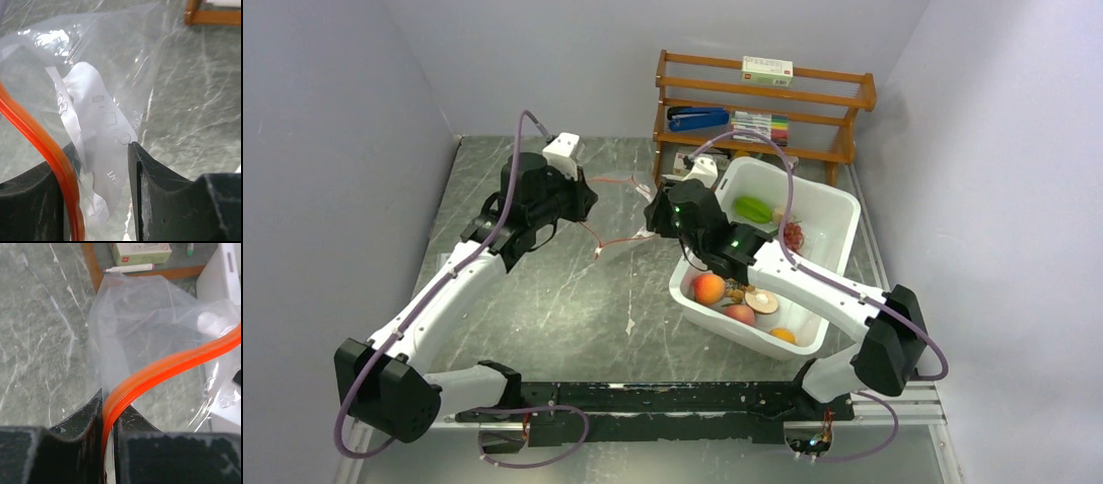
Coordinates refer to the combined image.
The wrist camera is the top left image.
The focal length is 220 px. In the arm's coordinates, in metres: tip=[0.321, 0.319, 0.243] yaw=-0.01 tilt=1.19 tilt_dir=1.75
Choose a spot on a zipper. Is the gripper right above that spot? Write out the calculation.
Zipper: pixel (21, 121)
Going straight down, the gripper lands at: (103, 146)
Error right in the picture ≈ -0.006 m
Error up in the picture ≈ 0.003 m
Picture right, in the arm's axes = (cos(yaw), sin(yaw)) = (cos(-0.01), sin(-0.01)) = (1.000, -0.010)
Picture up, in the arm's axes = (-sin(yaw), cos(yaw)) = (0.010, 1.000)
Move = error right × picture right + error up × picture up = -0.006 × (1.000, -0.010) + 0.003 × (0.010, 1.000) = (-0.006, 0.003) m
New position = tip + move = (0.321, 0.319) + (-0.006, 0.003) = (0.315, 0.322) m
Distance to move = √((-0.006)² + 0.003²) = 0.007 m
Lined up (within 0.02 m)? 0.007 < 0.02, so yes
